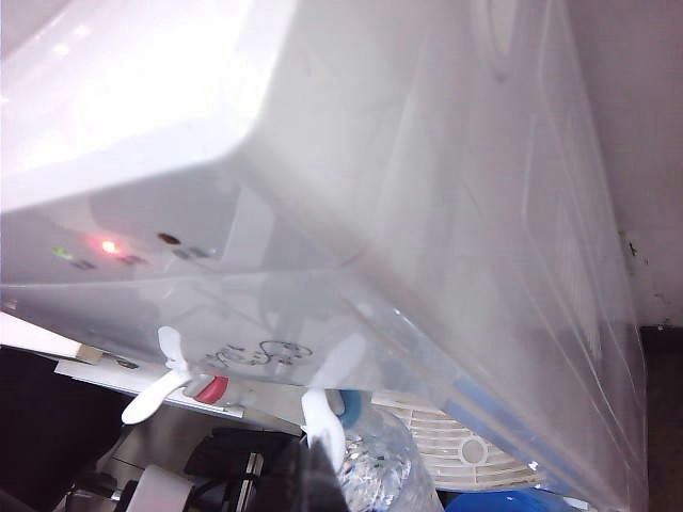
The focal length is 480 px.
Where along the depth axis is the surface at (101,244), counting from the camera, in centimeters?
12.7 cm

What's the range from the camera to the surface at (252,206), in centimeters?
9.2 cm

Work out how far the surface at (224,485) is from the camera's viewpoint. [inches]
11.7 in

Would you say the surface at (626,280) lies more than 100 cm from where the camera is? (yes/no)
no

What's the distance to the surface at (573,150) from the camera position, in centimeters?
32.9 cm

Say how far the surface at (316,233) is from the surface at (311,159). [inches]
0.6 in

